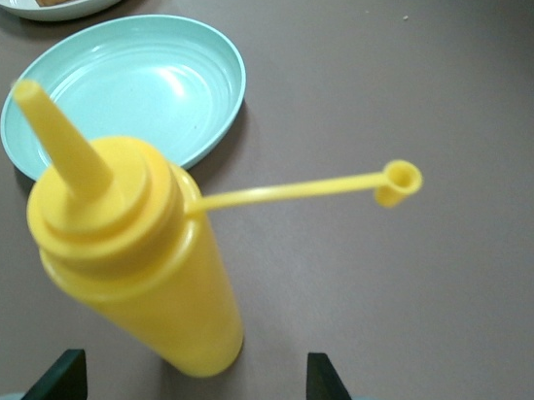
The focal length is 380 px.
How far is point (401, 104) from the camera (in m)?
0.29
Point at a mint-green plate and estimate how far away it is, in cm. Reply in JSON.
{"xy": [157, 79], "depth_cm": 33.4}
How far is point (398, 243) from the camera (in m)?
0.24
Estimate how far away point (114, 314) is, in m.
0.10
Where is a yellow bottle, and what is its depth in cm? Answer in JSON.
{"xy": [122, 247], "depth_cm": 8.5}
